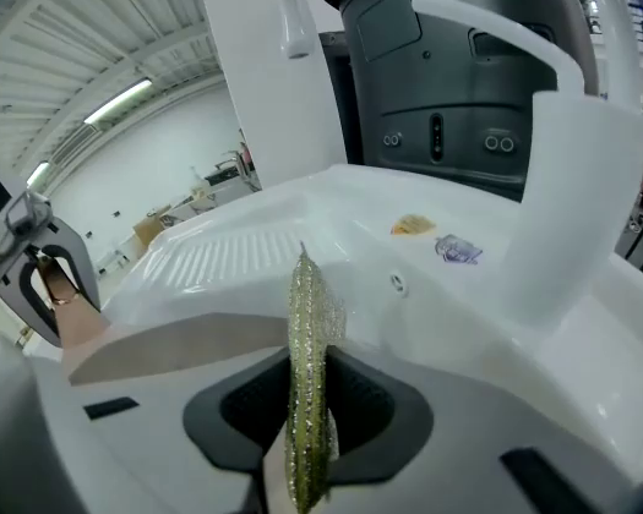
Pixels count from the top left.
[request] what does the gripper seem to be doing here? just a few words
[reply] holding a sparkly green item over a sink
[request] Estimate the camera's range to the spot @ (308, 339). Answer in metres. No need to be exact.
[reply] 0.09 m.
[request] Compared with point (227, 246), is point (363, 337) closer to the camera? (Y/N)
[reply] Y.
[request] What depth does the camera see point (212, 324) at in metres? No need to be exact.
[reply] 0.18 m.
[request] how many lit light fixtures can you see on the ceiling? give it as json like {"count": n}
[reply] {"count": 2}
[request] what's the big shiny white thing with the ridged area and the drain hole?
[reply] a sink
[request] Which object has the greater depth, point (287, 258) or point (385, 235)?
[reply] Point (287, 258).
